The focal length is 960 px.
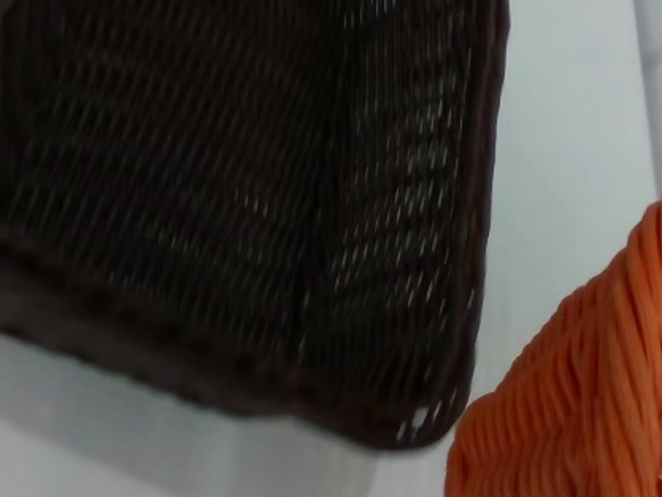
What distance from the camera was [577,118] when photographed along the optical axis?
0.617 metres

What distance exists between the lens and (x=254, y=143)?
1.429 ft

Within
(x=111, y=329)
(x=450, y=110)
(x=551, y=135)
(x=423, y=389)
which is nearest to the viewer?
(x=111, y=329)

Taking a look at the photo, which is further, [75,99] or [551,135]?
[551,135]

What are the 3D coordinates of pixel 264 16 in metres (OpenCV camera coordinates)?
(-0.033, -0.113, 0.466)

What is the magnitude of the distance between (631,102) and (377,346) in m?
0.376

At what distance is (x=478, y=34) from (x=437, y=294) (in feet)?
0.431

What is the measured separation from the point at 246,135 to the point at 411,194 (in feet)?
0.276

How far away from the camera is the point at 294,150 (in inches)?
17.65

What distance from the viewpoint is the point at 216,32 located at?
0.443 metres

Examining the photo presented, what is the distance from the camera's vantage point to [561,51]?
633 millimetres

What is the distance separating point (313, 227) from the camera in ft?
1.437

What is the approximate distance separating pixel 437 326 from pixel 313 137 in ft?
0.470

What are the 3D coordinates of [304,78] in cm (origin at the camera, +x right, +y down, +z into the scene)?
(-1.3, -8.3, 46.8)

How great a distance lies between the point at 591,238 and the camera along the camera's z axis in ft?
1.917

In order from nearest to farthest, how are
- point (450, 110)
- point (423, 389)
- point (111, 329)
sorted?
point (111, 329) → point (423, 389) → point (450, 110)

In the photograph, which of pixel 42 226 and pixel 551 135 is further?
pixel 551 135

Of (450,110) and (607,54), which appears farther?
(607,54)

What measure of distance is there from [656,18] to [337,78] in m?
0.338

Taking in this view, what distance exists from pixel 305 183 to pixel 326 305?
0.220 feet

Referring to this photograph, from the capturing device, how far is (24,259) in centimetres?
25.7

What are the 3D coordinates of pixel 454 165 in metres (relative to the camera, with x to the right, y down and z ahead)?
(0.051, -0.034, 0.392)

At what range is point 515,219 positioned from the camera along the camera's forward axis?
54.6 centimetres
